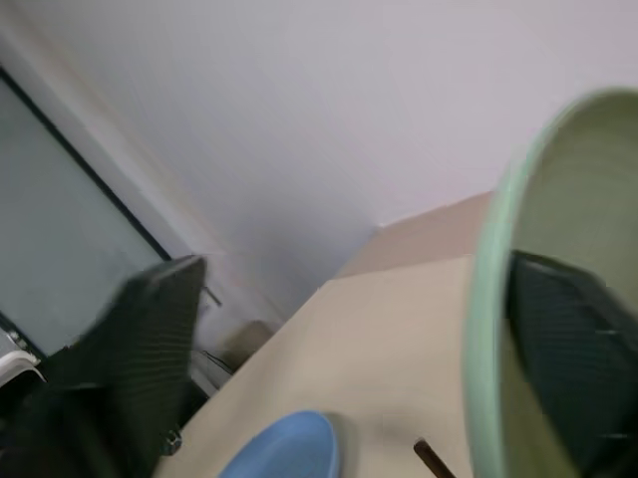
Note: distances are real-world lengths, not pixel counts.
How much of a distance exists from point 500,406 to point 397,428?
11.74 inches

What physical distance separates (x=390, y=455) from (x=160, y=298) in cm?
31.2

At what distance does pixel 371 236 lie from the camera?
0.981 metres

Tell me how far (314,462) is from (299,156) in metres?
0.732

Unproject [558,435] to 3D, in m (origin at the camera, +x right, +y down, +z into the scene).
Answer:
(0.046, 0.037, 0.073)

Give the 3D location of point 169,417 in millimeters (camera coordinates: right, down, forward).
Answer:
(-28, 35, 76)

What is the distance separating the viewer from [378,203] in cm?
89.7

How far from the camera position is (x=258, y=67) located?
34.13 inches

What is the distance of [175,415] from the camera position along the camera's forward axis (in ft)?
0.259

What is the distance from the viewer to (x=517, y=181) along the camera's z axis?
0.306ft

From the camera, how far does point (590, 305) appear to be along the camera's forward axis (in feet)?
0.223

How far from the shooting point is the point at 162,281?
78mm

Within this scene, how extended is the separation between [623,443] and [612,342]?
0.058 feet

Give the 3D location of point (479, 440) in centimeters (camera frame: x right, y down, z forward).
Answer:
(3.3, 4.0, 7.7)

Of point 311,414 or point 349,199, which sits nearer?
point 311,414

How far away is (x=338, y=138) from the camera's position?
2.786 feet

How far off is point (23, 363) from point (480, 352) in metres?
0.255

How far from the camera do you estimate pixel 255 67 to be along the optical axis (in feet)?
2.867

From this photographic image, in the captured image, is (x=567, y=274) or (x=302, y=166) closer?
(x=567, y=274)

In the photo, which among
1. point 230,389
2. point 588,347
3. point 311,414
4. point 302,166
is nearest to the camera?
point 588,347

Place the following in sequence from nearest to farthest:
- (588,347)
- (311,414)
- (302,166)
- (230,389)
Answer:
1. (588,347)
2. (311,414)
3. (230,389)
4. (302,166)

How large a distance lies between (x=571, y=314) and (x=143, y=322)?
0.077 metres

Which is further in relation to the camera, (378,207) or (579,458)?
(378,207)
